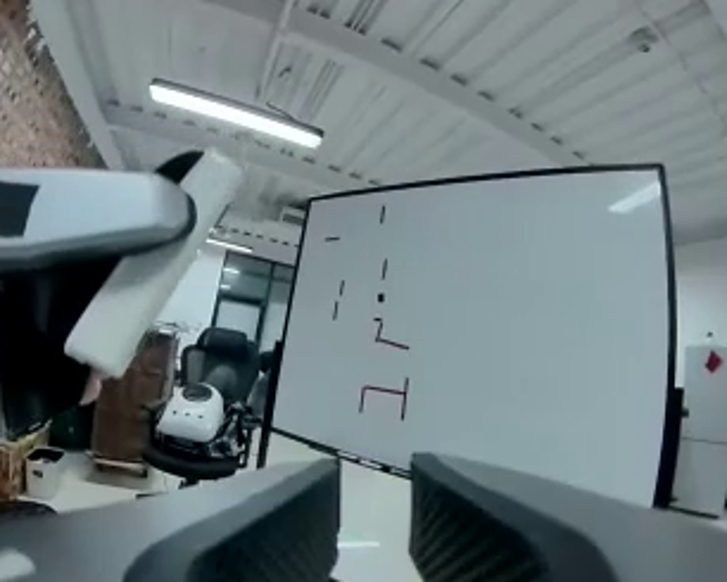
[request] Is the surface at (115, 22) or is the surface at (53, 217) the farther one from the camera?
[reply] the surface at (115, 22)
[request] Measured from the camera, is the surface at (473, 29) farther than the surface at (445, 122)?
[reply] no
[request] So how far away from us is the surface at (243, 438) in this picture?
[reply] 2.09 m
